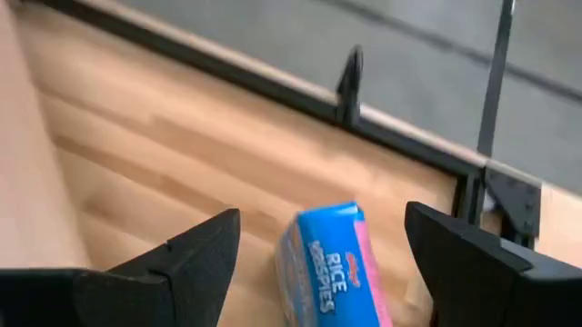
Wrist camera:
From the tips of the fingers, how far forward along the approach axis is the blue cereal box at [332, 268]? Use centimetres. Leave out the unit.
2.3
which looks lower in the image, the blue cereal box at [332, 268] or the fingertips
the blue cereal box at [332, 268]
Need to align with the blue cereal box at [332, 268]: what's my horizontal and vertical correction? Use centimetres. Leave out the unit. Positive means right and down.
(0.7, 4.5)
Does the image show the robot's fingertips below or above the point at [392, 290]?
above
